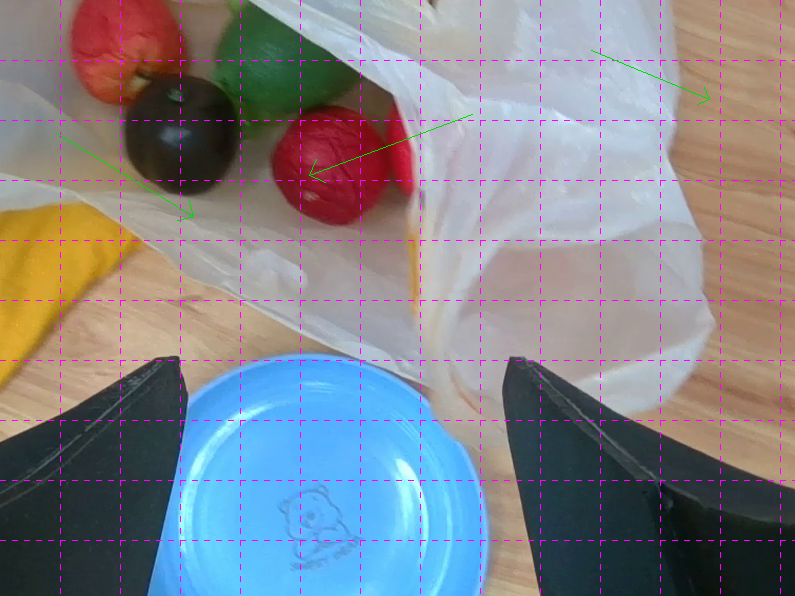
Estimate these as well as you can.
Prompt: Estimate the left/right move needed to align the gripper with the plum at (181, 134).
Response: left by 87 mm

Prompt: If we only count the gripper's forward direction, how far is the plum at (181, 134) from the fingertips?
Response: 215 mm

